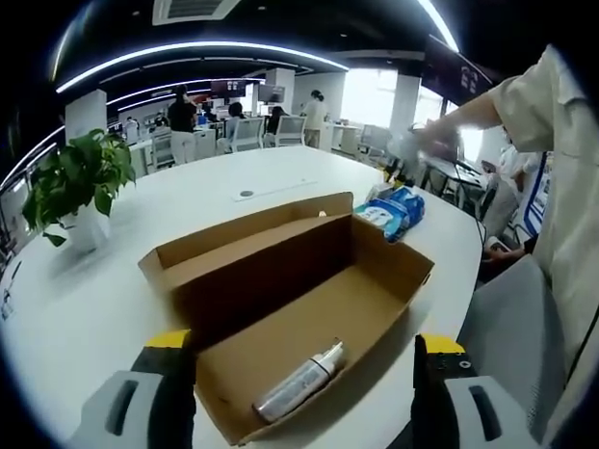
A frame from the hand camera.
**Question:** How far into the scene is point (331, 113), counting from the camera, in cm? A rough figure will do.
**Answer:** 472

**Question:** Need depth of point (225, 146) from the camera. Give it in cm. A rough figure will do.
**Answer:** 259

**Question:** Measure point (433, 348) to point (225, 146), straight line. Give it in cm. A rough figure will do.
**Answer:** 299

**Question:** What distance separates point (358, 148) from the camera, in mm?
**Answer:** 4134

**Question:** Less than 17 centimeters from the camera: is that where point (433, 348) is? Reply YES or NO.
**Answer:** YES

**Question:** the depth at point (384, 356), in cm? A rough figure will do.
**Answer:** 20

